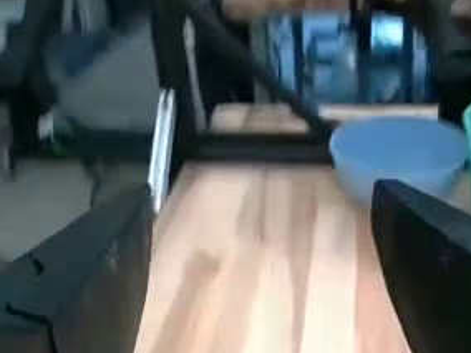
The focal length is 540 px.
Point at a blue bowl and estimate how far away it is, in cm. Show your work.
Pixel: (412, 149)
Edges: (335, 164), (469, 152)
Span in pixels = sqrt((469 - 335)^2 + (164 - 152)^2) = 135 px
Actual span: about 14.9 cm
Distance = focal length * actual span / span in pixels = 540 * 14.9 / 135 = 59.6 cm
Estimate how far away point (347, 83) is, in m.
2.830
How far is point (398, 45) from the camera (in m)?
2.773
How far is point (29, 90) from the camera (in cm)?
78.5
